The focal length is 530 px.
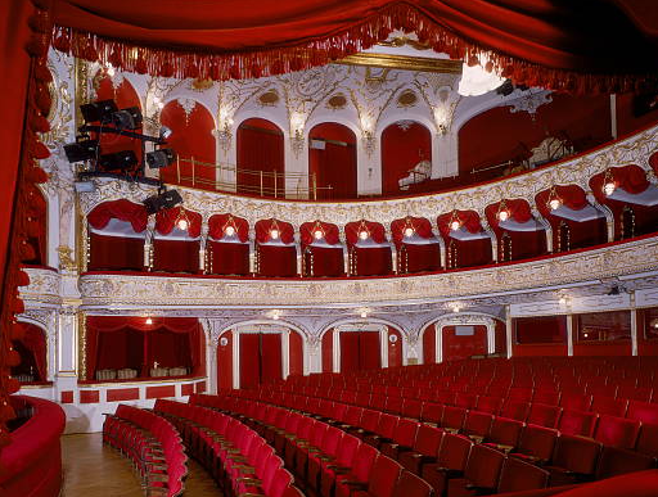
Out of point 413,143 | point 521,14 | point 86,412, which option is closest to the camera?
point 521,14

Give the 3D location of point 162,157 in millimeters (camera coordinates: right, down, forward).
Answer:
(-2747, -1504, 8755)

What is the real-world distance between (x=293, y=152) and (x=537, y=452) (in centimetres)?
1189

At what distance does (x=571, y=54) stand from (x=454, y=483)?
2272 mm

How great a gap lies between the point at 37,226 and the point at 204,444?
463cm

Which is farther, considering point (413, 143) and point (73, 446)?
point (413, 143)

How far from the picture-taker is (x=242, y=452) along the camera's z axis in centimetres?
409

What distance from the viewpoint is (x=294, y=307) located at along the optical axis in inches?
471

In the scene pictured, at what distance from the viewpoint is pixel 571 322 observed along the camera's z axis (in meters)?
10.9

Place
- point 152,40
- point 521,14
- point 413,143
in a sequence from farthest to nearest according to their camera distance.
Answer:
point 413,143, point 521,14, point 152,40

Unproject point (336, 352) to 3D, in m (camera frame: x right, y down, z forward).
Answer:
(0.18, 2.65, 13.34)

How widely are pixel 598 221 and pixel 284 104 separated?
820 cm

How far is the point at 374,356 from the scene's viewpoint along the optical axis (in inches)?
539

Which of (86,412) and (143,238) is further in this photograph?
(143,238)

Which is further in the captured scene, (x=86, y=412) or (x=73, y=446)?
(x=86, y=412)

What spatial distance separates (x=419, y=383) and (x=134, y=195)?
250 inches

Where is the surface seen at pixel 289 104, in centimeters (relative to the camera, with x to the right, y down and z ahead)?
(-104, -383, 1417)

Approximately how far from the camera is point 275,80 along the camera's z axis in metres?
13.6

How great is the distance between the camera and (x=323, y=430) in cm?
405

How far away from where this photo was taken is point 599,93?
1973mm

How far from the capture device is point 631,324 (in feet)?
32.0

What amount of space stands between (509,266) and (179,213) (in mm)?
6843

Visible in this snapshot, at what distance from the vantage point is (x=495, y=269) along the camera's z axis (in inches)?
440
